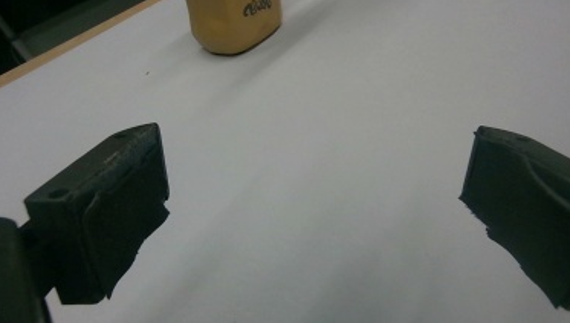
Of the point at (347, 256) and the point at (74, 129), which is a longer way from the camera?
point at (74, 129)

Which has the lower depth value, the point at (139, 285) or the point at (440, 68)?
point at (139, 285)

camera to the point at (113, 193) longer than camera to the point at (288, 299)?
no

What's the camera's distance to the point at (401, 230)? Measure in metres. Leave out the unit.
0.149

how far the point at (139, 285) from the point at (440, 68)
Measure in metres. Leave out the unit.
0.224

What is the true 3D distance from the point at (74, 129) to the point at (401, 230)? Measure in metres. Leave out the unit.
0.249

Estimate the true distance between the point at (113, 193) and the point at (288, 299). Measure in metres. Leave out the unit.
0.090

